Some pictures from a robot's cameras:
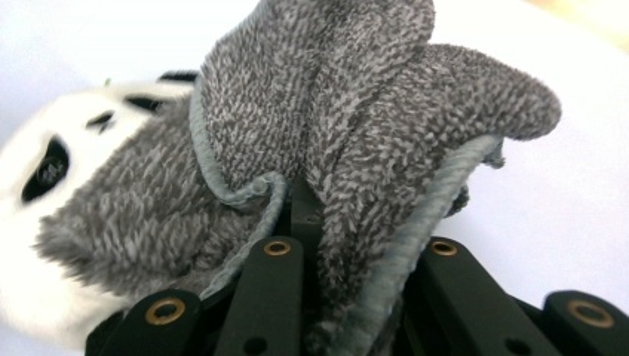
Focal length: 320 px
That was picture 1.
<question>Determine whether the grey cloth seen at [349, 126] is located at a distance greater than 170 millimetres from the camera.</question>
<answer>no</answer>
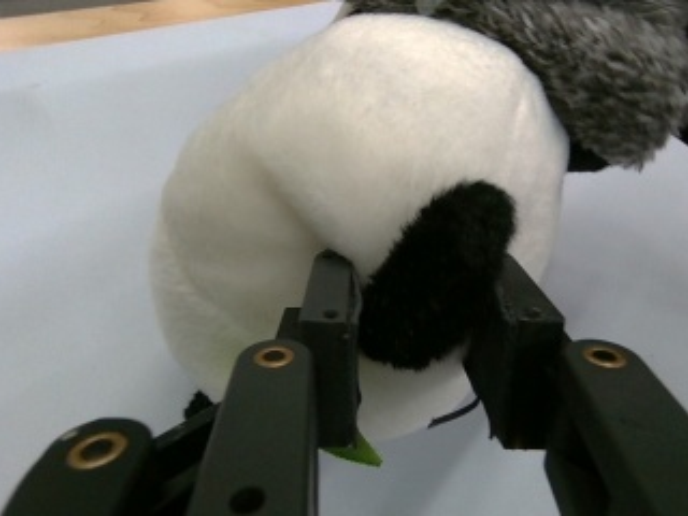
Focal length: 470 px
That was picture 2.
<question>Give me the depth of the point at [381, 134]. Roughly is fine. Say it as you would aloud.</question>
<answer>one hundred nine millimetres</answer>
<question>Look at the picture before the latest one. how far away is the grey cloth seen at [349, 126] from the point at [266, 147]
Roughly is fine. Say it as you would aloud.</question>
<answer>thirty-seven millimetres</answer>
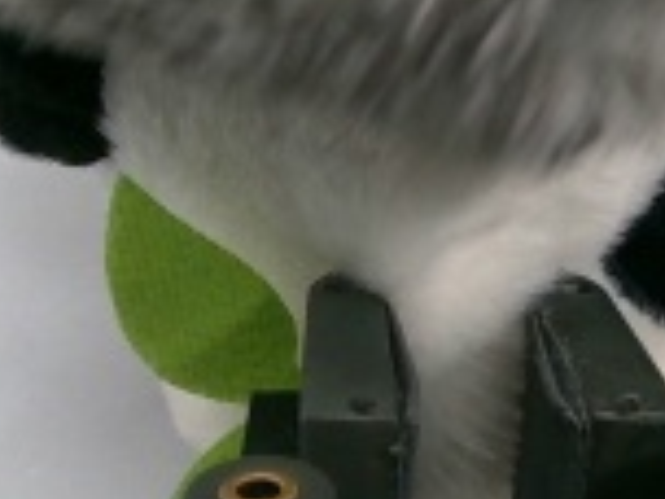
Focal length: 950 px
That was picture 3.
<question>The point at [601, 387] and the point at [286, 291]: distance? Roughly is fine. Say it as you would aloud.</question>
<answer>forty-three millimetres</answer>
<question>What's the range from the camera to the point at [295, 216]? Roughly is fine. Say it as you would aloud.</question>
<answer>ninety-nine millimetres</answer>
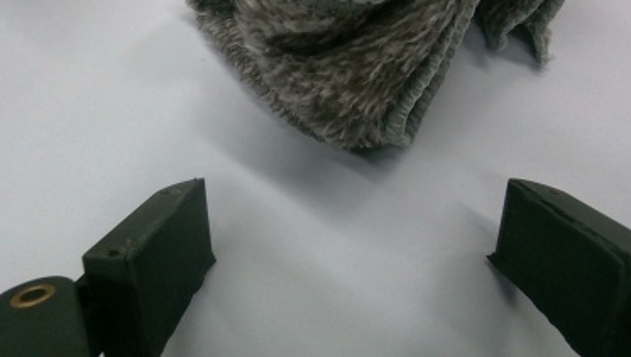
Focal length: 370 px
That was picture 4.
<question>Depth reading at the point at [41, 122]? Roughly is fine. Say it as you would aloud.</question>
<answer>one hundred thirty-one millimetres</answer>
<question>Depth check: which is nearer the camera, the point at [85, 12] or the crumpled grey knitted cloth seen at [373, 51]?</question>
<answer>the crumpled grey knitted cloth seen at [373, 51]</answer>
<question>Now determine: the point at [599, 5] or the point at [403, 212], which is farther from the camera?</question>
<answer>the point at [599, 5]</answer>
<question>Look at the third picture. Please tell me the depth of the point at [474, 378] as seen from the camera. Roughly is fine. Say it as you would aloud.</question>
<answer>ninety-seven millimetres</answer>
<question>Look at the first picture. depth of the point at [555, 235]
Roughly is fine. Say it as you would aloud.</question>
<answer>one hundred ninety-eight millimetres</answer>
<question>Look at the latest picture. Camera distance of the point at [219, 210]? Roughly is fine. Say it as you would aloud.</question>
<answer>one hundred fourteen millimetres</answer>
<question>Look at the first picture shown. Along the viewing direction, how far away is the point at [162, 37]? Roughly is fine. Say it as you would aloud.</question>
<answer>two hundred fifty-two millimetres</answer>
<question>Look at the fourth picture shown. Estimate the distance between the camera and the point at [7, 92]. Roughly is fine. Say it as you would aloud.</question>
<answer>one hundred thirty-seven millimetres</answer>
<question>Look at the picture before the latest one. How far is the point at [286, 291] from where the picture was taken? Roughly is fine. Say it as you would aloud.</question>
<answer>one hundred eleven millimetres</answer>
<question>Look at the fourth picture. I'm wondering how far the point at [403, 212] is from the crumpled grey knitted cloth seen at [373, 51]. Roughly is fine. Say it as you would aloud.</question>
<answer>fifty millimetres</answer>
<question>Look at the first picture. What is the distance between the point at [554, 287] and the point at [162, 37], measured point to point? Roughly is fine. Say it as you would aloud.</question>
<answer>three hundred twenty-three millimetres</answer>
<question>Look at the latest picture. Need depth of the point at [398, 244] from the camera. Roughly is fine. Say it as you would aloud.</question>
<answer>one hundred eight millimetres</answer>
